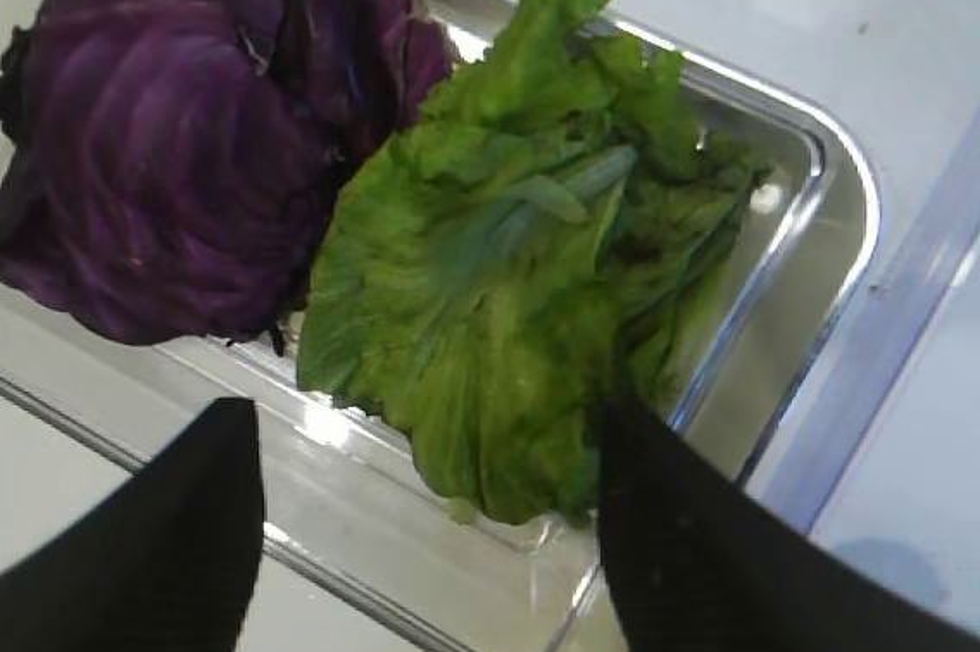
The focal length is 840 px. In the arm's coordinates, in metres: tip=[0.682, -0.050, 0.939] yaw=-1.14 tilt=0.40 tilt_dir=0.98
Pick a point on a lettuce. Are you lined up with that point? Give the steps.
Lettuce: pixel (523, 269)
Spot straight below the gripper: (501, 362)
Offset right in the picture: about 0.006 m
Offset up in the picture: about 0.022 m
Picture right, in the arm's axes = (cos(yaw), sin(yaw)) = (cos(-1.14), sin(-1.14)) = (0.418, -0.909)
Picture up, in the arm's axes = (-sin(yaw), cos(yaw)) = (0.909, 0.418)
Move = offset right * picture right + offset up * picture up = 0.006 * (0.418, -0.909) + 0.022 * (0.909, 0.418) = (0.023, 0.004) m
Goal = tip + move = (0.682, -0.050) + (0.023, 0.004) = (0.705, -0.046) m
Distance to move = sqrt(0.023^2 + 0.004^2) = 0.023 m
Lined up (within 0.02 m)? 0.023 >= 0.02, so no
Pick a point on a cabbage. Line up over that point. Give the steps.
Cabbage: pixel (161, 130)
Spot straight below the gripper: (501, 362)
Offset right in the picture: about -0.077 m
Offset up in the picture: about 0.053 m
Picture right, in the arm's axes = (cos(yaw), sin(yaw)) = (cos(-1.14), sin(-1.14)) = (0.418, -0.909)
Picture up, in the arm's axes = (-sin(yaw), cos(yaw)) = (0.909, 0.418)
Move = offset right * picture right + offset up * picture up = -0.077 * (0.418, -0.909) + 0.053 * (0.909, 0.418) = (0.016, 0.092) m
Goal = tip + move = (0.682, -0.050) + (0.016, 0.092) = (0.698, 0.042) m
Distance to move = sqrt(0.016^2 + 0.092^2) = 0.093 m
Already lined up (within 0.02 m)? 0.093 >= 0.02, so no
